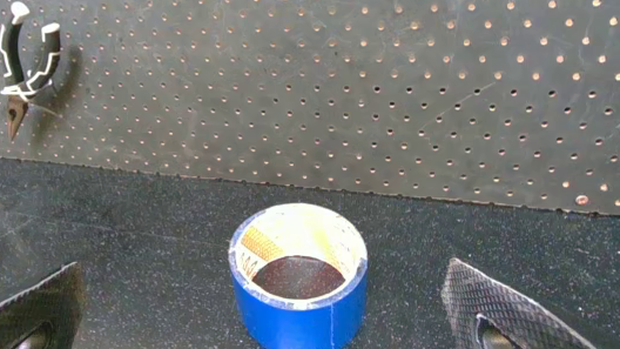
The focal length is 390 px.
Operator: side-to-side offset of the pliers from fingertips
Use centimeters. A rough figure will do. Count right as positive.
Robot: -26
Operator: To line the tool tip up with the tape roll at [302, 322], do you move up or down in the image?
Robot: down
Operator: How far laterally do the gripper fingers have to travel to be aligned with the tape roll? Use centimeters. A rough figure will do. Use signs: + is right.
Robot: +2
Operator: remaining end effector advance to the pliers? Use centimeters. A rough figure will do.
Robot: 31
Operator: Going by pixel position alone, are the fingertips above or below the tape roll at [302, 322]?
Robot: above
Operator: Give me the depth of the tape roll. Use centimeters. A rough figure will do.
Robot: 22
